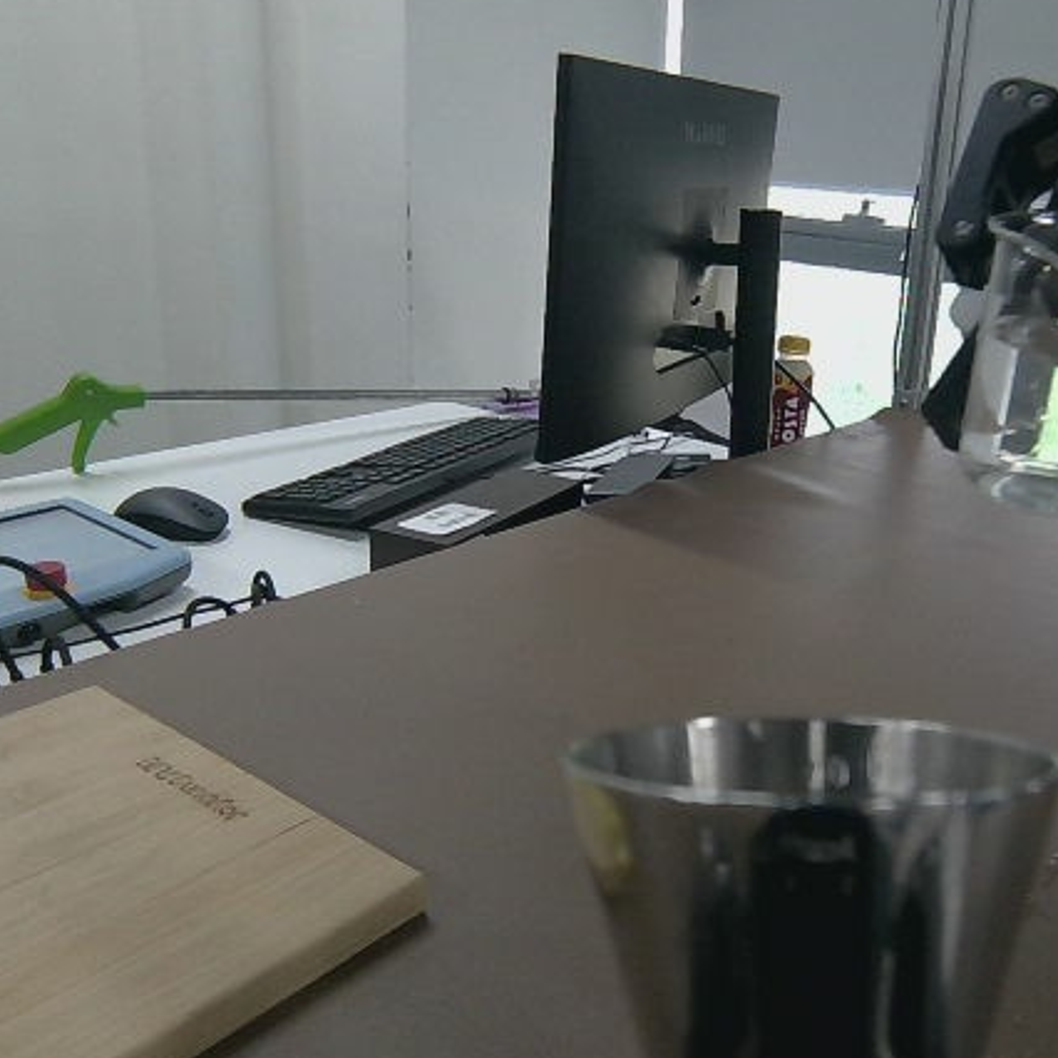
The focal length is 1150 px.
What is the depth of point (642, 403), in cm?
108.6
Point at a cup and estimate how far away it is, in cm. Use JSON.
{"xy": [810, 885], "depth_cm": 15.4}
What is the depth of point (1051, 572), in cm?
87.1
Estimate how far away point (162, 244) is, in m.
2.595
